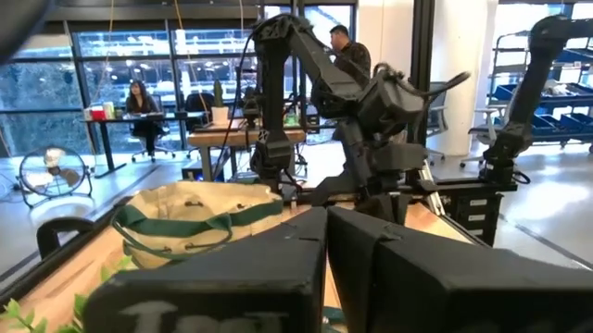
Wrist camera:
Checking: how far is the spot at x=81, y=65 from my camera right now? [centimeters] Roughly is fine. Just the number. 417
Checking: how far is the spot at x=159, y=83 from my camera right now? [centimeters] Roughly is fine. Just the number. 425
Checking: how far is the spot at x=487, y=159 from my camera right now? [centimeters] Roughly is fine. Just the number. 80
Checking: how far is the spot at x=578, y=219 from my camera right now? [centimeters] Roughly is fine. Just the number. 254
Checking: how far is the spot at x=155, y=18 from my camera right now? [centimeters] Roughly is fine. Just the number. 413
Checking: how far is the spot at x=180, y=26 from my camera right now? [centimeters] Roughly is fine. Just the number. 415
